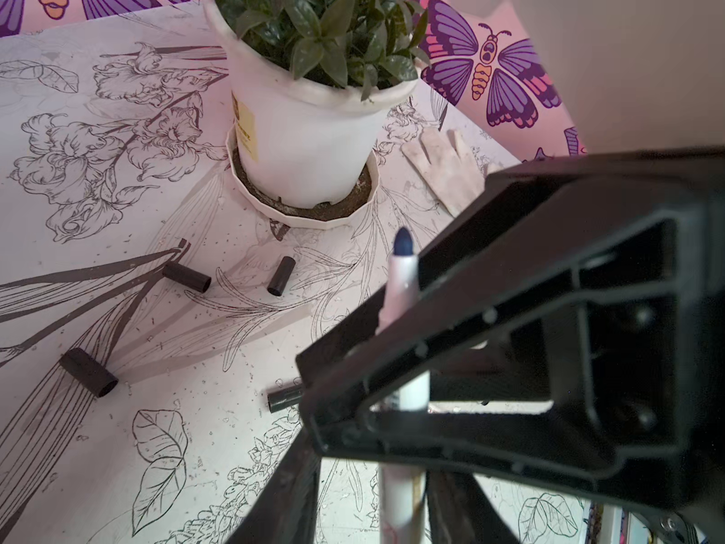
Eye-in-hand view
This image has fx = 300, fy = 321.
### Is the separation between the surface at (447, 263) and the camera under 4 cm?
no

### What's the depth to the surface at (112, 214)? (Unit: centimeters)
~26.8 cm

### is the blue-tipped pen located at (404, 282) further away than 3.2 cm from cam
yes

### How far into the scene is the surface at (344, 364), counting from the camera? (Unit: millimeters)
~70 mm

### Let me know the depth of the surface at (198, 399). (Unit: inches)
~9.1 in

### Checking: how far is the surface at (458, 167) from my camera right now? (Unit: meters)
~0.433 m

